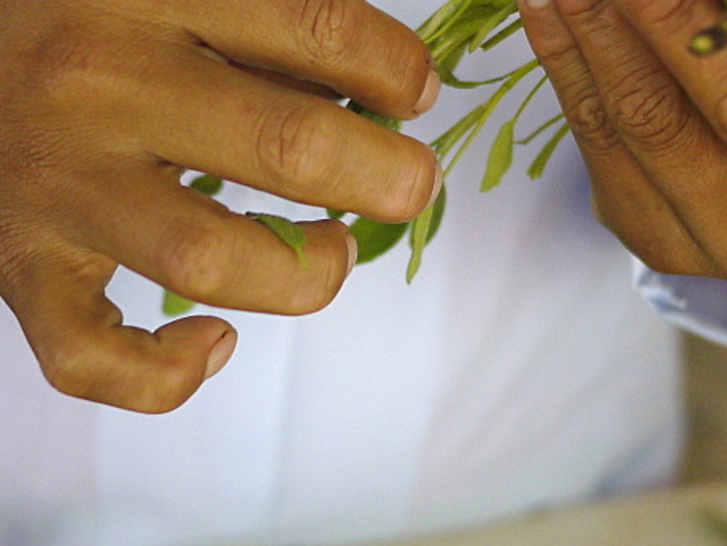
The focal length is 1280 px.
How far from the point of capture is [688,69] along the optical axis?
0.37 metres

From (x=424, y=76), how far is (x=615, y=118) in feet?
0.23

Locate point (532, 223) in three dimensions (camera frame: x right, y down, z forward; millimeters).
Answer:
(95, -28, 716)

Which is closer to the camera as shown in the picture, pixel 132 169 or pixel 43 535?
pixel 132 169

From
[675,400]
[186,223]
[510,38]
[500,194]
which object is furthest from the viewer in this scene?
[675,400]

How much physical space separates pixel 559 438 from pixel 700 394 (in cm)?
155

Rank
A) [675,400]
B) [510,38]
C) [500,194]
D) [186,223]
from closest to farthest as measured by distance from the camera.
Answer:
[186,223], [510,38], [500,194], [675,400]

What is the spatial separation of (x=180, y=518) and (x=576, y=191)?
11.2 inches

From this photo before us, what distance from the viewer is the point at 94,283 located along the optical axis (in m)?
0.39

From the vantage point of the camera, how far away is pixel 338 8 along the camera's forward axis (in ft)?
1.23

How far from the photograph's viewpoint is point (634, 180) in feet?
1.53

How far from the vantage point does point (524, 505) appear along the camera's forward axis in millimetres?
796

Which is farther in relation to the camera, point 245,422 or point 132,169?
point 245,422

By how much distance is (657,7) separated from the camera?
36cm

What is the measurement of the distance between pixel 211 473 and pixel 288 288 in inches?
14.2

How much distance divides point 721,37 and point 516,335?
0.40 meters

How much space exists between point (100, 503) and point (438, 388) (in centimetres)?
20

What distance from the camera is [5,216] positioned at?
39 cm

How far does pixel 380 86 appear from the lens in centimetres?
39

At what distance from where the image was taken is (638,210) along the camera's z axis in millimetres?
485

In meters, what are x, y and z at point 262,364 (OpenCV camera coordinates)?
(-0.05, 0.05, 0.67)

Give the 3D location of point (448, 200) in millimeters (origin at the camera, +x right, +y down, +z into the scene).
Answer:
(44, -37, 659)

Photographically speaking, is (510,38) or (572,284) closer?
(510,38)
